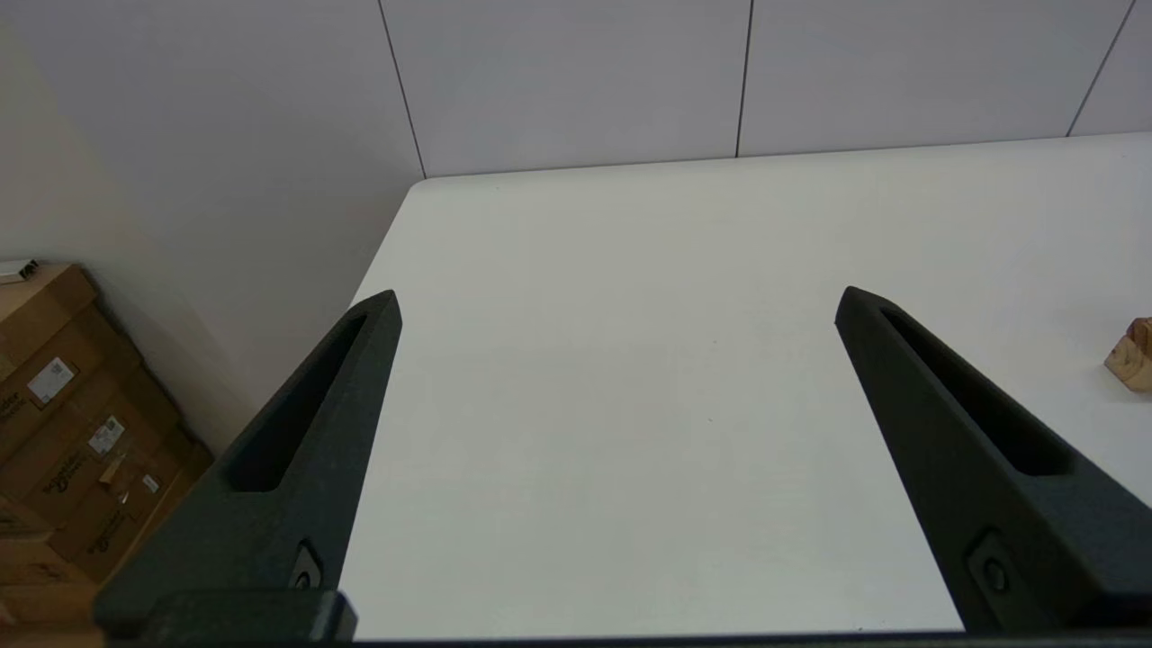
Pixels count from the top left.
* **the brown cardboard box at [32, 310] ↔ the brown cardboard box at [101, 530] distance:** 38.5 centimeters
